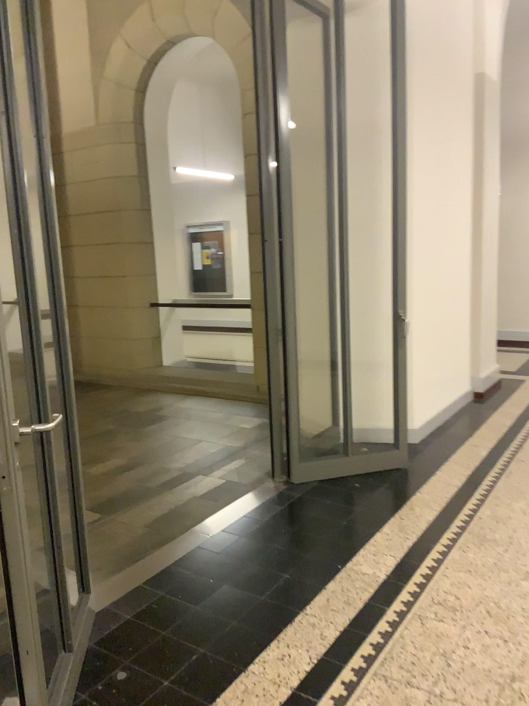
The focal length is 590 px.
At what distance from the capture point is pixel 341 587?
259 cm

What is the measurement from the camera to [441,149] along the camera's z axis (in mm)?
4566

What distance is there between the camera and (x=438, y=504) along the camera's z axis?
11.1ft

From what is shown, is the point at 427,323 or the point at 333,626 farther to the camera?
the point at 427,323

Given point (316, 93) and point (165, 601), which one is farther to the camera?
point (316, 93)

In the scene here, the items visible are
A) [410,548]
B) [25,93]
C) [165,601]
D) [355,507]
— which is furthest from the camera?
[355,507]

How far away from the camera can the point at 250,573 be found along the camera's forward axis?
2.74 m

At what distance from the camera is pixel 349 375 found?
452 centimetres

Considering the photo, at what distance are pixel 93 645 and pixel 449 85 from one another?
4.46m

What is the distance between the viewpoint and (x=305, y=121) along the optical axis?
4312mm

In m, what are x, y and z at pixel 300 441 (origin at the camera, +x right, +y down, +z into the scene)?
(0.27, 0.70, 4.27)

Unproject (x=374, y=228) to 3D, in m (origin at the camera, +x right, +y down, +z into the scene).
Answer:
(0.81, -0.85, 4.29)

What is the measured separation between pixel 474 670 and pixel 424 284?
9.52ft

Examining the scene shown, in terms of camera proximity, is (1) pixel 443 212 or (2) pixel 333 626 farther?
(1) pixel 443 212

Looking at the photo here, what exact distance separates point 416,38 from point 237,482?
11.0 feet

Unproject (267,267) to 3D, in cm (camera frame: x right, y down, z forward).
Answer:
(2, -48, 361)

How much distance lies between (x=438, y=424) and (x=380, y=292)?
3.92ft

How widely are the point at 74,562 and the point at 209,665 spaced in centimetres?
62

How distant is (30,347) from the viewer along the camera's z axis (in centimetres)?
188

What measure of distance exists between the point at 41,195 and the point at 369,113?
3.00 m

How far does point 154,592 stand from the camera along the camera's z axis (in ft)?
8.54

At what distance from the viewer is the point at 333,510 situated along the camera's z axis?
133 inches

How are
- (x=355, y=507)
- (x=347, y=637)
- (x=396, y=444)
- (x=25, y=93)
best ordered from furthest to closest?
(x=396, y=444) → (x=355, y=507) → (x=347, y=637) → (x=25, y=93)
